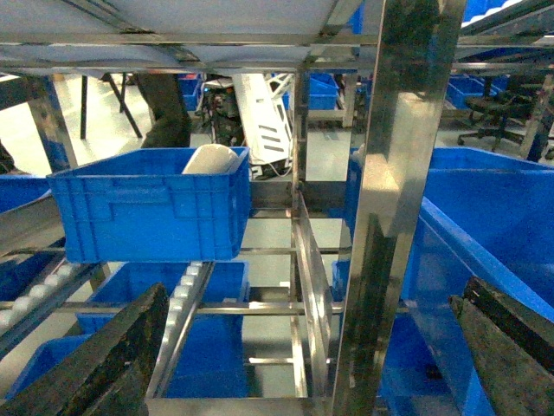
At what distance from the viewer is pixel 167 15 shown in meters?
0.306

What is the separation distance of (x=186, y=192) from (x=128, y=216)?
0.112 m

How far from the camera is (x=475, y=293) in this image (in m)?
0.095

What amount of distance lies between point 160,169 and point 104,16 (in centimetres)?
68.4

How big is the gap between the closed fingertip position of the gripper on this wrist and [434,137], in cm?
13.4

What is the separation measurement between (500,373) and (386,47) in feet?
0.481

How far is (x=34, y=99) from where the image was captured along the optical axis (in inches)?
31.46

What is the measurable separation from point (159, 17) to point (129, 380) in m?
0.330

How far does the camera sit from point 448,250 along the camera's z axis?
13.52 inches

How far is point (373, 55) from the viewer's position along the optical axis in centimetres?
17.7

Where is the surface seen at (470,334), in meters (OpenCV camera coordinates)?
(0.052, 0.032, 0.098)

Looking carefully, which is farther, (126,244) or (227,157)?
(227,157)

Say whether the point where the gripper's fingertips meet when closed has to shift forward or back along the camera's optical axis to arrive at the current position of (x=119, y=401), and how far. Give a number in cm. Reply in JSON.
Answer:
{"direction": "back", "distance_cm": 2.5}

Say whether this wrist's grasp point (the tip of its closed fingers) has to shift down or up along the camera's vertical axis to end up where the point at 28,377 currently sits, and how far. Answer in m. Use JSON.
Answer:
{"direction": "down", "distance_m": 0.293}

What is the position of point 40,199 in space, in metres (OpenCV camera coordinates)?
(-0.587, -0.045, 0.841)

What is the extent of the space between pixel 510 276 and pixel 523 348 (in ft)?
0.742

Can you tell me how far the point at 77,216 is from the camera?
605mm

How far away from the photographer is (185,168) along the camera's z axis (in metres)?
0.877

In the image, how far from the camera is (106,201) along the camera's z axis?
1.950 feet

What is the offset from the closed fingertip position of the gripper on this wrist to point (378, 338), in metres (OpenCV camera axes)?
(0.064, 0.071, 0.174)

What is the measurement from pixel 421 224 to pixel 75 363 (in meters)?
0.398

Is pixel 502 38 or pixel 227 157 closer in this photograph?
pixel 502 38

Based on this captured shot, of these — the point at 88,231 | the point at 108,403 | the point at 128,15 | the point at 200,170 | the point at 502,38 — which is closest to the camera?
the point at 108,403

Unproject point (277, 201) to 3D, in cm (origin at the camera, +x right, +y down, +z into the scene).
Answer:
(-2.2, -4.7, 100.7)

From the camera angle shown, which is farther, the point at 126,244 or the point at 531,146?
the point at 531,146

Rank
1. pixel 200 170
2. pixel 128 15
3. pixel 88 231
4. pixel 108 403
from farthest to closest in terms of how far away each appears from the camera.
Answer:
pixel 200 170
pixel 88 231
pixel 128 15
pixel 108 403

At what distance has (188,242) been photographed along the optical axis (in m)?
0.627
